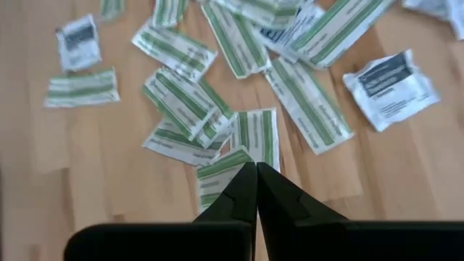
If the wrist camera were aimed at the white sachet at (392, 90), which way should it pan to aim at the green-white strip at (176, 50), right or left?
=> left
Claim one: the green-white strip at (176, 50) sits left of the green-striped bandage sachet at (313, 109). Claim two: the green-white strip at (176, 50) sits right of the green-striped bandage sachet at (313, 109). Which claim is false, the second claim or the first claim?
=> the second claim
